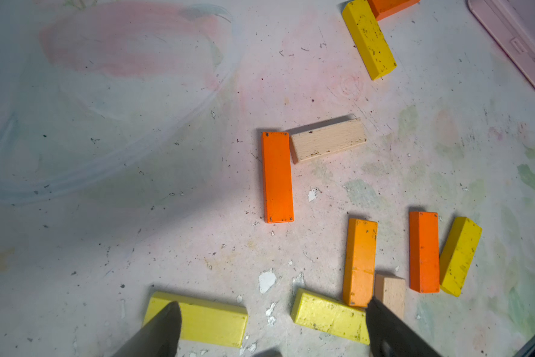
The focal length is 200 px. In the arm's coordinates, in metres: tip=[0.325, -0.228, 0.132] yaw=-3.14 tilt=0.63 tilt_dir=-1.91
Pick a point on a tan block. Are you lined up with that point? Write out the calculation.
Tan block: pixel (328, 139)
Spot straight below the gripper: (247, 253)
Offset right in the image ~ 0.085 m
Offset up in the image ~ 0.113 m
Image right, in the arm's axes = (cos(yaw), sin(yaw)) = (cos(-3.14), sin(-3.14)) = (-1.000, -0.002)
Image up, in the arm's axes = (-sin(yaw), cos(yaw)) = (0.002, -1.000)
Move = offset right * image right + offset up * image up = 0.085 * (-1.000, -0.002) + 0.113 * (0.002, -1.000) = (-0.085, -0.113) m
Goal = tip + move = (0.325, -0.228) + (-0.085, -0.113) = (0.240, -0.341) m
Length of the move = sqrt((-0.085)**2 + (-0.113)**2) = 0.141 m
Lined up (within 0.02 m)? 0.141 >= 0.02, so no
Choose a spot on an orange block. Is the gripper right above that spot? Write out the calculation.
Orange block: pixel (277, 177)
Spot straight below the gripper: (247, 253)
Offset right in the image ~ 0.028 m
Offset up in the image ~ 0.072 m
Image right, in the arm's axes = (cos(yaw), sin(yaw)) = (cos(-3.14), sin(-3.14)) = (-1.000, -0.002)
Image up, in the arm's axes = (-sin(yaw), cos(yaw)) = (0.002, -1.000)
Move = offset right * image right + offset up * image up = 0.028 * (-1.000, -0.002) + 0.072 * (0.002, -1.000) = (-0.028, -0.072) m
Goal = tip + move = (0.325, -0.228) + (-0.028, -0.072) = (0.297, -0.300) m
Length of the move = sqrt((-0.028)**2 + (-0.072)**2) = 0.077 m
Lined up (within 0.02 m)? 0.077 >= 0.02, so no
